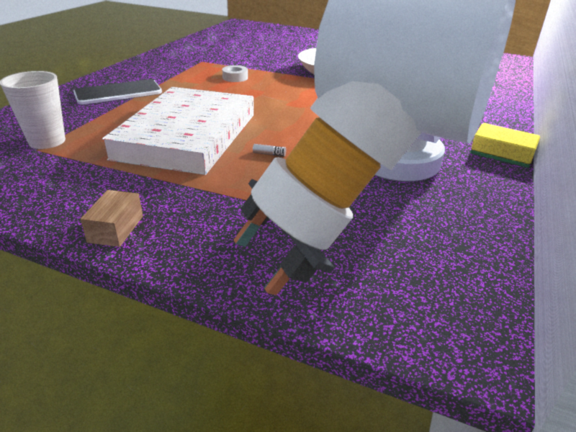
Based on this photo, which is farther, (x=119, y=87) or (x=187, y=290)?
(x=119, y=87)

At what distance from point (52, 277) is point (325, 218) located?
1.744m

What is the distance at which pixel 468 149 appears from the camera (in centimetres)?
75.4

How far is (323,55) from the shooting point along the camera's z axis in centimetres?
30.6

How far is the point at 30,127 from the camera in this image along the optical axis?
691 millimetres

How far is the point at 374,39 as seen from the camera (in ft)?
0.945

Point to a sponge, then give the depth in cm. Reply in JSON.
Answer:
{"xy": [505, 145], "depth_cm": 70.7}

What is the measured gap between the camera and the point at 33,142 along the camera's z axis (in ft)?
2.328

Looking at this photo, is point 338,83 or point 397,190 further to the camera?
point 397,190

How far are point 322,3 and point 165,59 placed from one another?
3504 millimetres

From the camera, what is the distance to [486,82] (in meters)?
0.298

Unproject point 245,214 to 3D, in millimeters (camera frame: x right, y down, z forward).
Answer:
(-35, -1, 383)

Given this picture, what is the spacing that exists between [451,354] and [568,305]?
0.106 meters

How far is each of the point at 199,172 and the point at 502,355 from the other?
447 millimetres

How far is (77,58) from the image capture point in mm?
4068

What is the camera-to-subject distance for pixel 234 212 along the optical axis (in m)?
0.588

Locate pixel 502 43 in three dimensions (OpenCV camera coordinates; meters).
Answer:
(0.146, -0.117, 0.316)

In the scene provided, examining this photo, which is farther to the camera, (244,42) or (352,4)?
(244,42)
